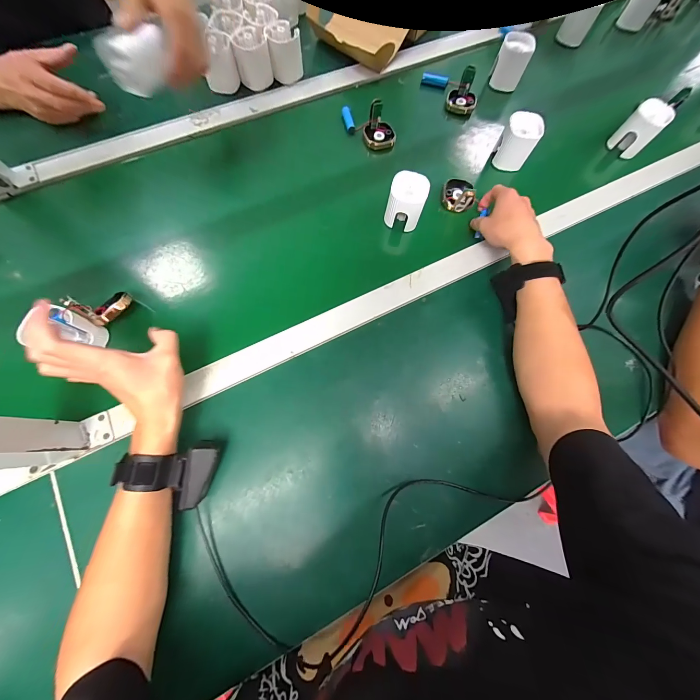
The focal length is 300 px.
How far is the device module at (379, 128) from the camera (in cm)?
52.8
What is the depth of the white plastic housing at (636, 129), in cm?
53.2
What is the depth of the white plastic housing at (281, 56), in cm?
54.1
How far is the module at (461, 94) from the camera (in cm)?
56.0
